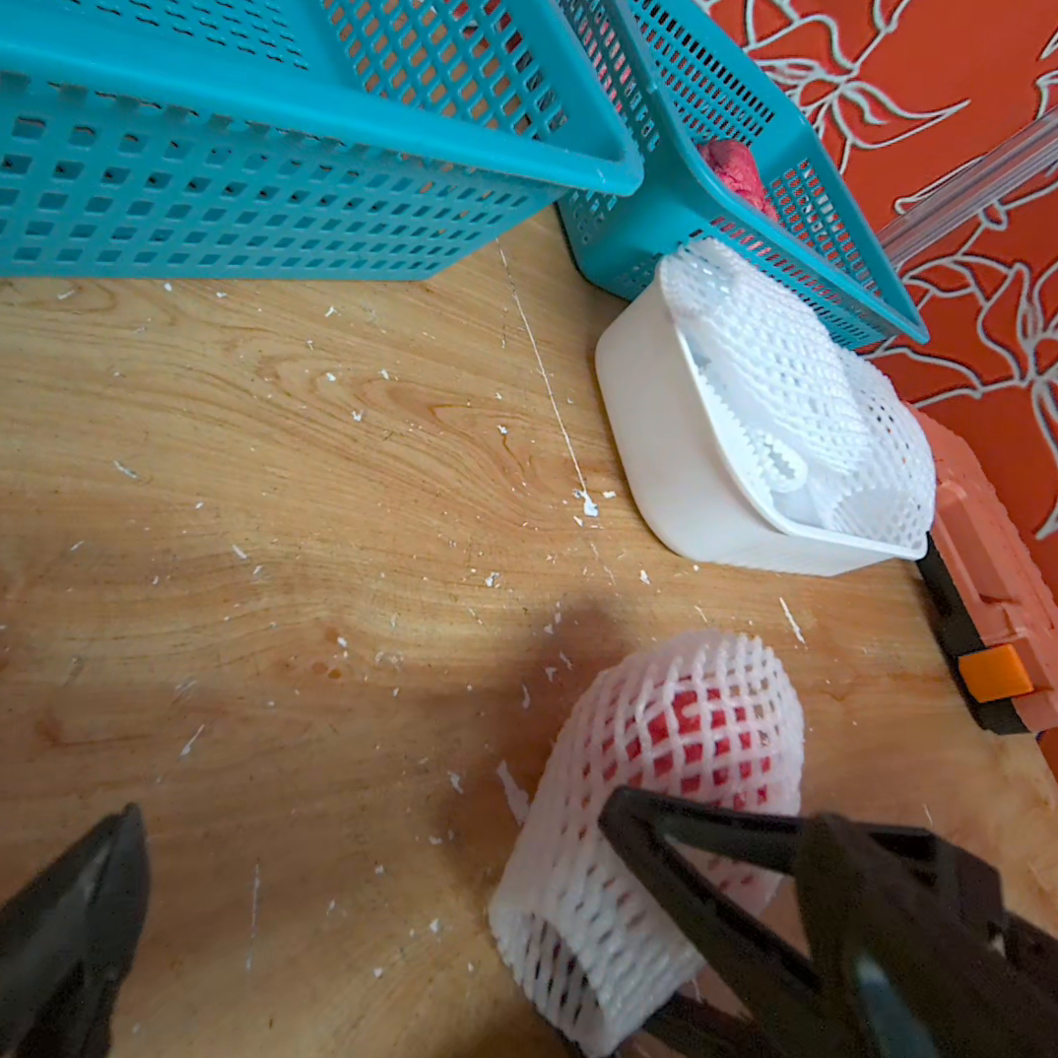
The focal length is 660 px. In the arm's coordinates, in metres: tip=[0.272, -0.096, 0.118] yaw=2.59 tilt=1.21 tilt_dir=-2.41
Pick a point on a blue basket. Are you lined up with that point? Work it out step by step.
Blue basket: pixel (173, 86)
Where the gripper would land if lowered straight down: (220, 911)
Gap right in the picture: about -0.074 m
Gap up in the picture: about 0.112 m
Picture right, in the arm's axes = (cos(yaw), sin(yaw)) = (cos(2.59), sin(2.59)) = (-0.852, 0.524)
Picture up, in the arm's axes = (-sin(yaw), cos(yaw)) = (-0.524, -0.852)
Move = gap right * picture right + gap up * picture up = -0.074 * (-0.852, 0.524) + 0.112 * (-0.524, -0.852) = (0.004, -0.134) m
Goal = tip + move = (0.272, -0.096) + (0.004, -0.134) = (0.276, -0.230) m
Distance to move = sqrt(0.004^2 + (-0.134)^2) = 0.134 m
Lined up (within 0.02 m)? 0.134 >= 0.02, so no
